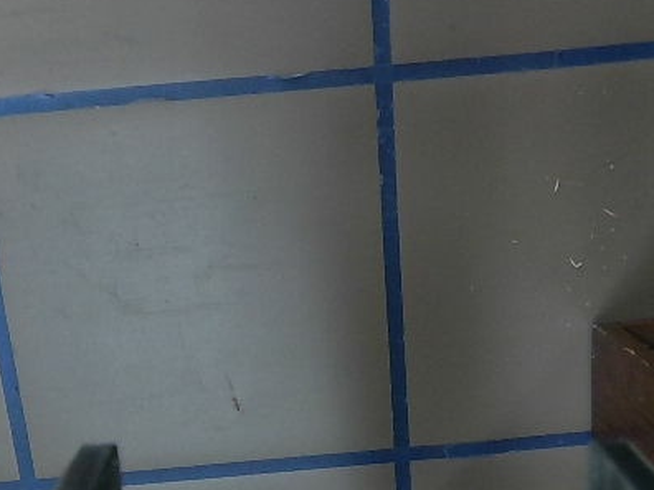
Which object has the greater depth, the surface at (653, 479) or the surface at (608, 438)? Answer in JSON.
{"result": "surface at (608, 438)"}
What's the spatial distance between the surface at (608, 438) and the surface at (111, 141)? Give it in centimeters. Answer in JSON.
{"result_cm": 34.4}
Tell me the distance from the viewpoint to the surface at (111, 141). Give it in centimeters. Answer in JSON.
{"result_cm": 43.9}
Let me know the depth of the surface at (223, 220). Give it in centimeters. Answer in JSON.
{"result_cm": 45.3}
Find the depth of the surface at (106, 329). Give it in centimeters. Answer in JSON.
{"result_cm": 46.3}
